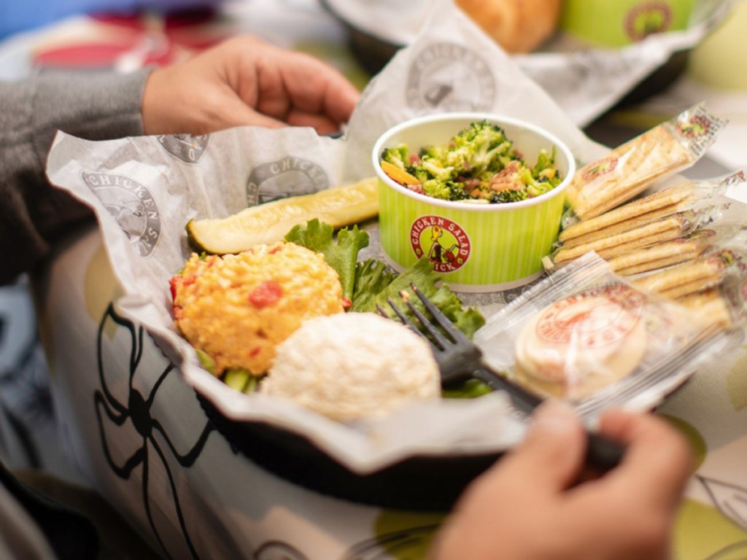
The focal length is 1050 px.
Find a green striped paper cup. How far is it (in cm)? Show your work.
Pixel: (470, 224)
Opposite edges: (378, 193), (558, 230)
Size in pixels = sqrt((558 - 378)^2 + (230 - 193)^2) = 184 px
Physical size ≈ 9.3 cm
Distance from the camera = focal length * physical size / size in pixels = 1050 * 9.3 / 184 = 53.1 cm
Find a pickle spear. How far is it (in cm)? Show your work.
Pixel: (285, 217)
Opposite edges: (190, 241), (378, 195)
Size in pixels = sqrt((378 - 190)^2 + (241 - 195)^2) = 194 px
Physical size ≈ 10.3 cm
Distance from the camera = focal length * physical size / size in pixels = 1050 * 10.3 / 194 = 55.7 cm
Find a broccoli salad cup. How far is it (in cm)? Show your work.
Pixel: (471, 167)
Opposite edges: (380, 161), (559, 173)
Size in pixels = sqrt((559 - 380)^2 + (173 - 161)^2) = 179 px
Physical size ≈ 9.5 cm
Distance from the camera = focal length * physical size / size in pixels = 1050 * 9.5 / 179 = 55.7 cm
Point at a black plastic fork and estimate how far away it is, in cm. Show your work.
Pixel: (472, 365)
Opposite edges: (386, 300), (613, 466)
Size in pixels = sqrt((613 - 386)^2 + (466 - 300)^2) = 281 px
Physical size ≈ 12.0 cm
Distance from the camera = focal length * physical size / size in pixels = 1050 * 12.0 / 281 = 44.8 cm
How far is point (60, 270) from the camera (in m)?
0.582
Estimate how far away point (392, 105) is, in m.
0.619
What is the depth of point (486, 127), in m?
0.559
